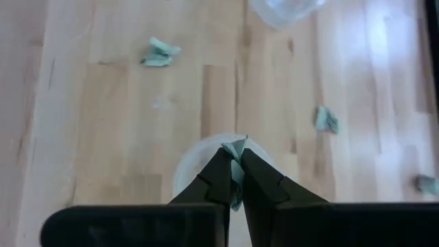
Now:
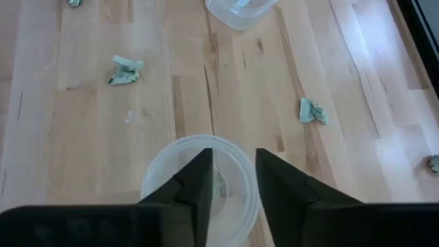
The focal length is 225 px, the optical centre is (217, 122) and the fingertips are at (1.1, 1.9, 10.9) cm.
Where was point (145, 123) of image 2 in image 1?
[173, 110]
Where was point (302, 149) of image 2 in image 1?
[312, 154]
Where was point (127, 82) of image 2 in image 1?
[159, 65]
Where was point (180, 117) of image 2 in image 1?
[206, 108]
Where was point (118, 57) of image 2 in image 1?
[155, 39]
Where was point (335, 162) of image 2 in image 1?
[339, 170]
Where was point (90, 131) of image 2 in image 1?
[119, 110]
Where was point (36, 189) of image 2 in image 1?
[63, 161]
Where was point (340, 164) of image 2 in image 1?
[342, 172]
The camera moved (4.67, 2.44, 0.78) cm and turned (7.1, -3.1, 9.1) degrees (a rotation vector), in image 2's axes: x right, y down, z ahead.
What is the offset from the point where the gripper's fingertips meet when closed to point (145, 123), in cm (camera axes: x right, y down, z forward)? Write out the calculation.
Same point in image 1: (173, 110)
Lens distortion: small
Corrected for the turn = (173, 110) rotated by (-7.1, 3.1, -9.1) degrees = (186, 144)
Parallax in x = 186 - 145 = 41 px
Pixels from centre = 186 - 217 = -31 px
Depth = (focal length * move right - pixels from centre * move ahead) / parallax = (225 * 4.67 - (-31) * 0.78) / 41 = (1050.75 - (-24.18)) / 41 = 1074.93 / 41 = 26.2 cm
Right of the camera = (x - centre x) * depth / focal length = (145 - 217) * 26.2 / 225 = -8.4 cm
Down from the camera = (y - centre y) * depth / focal length = (123 - 122) * 26.2 / 225 = 0.1 cm
Offset = (right, down, depth) - fingertips = (-8.4, 0.1, 26.2) - (1.1, 1.9, 10.9) = (-9.5, -1.8, 15.3) cm
If I closed now, would that point be between the fingertips? no
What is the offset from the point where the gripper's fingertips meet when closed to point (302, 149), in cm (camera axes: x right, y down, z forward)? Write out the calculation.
Same point in image 1: (312, 154)
Lens distortion: small
Corrected for the turn = (312, 154) rotated by (-7.1, 3.1, -9.1) degrees = (335, 167)
Parallax in x = 335 - 302 = 33 px
Pixels from centre = 335 - 217 = 118 px
Depth = (focal length * move right - pixels from centre * move ahead) / parallax = (225 * 4.67 - 118 * 0.78) / 33 = (1050.75 - 92.04) / 33 = 958.71 / 33 = 29.1 cm
Right of the camera = (x - centre x) * depth / focal length = (302 - 217) * 29.1 / 225 = 11.0 cm
Down from the camera = (y - centre y) * depth / focal length = (149 - 122) * 29.1 / 225 = 3.5 cm
Offset = (right, down, depth) - fingertips = (11.0, 3.5, 29.1) - (1.1, 1.9, 10.9) = (9.9, 1.6, 18.2) cm
If I closed now, would that point be between the fingertips? no
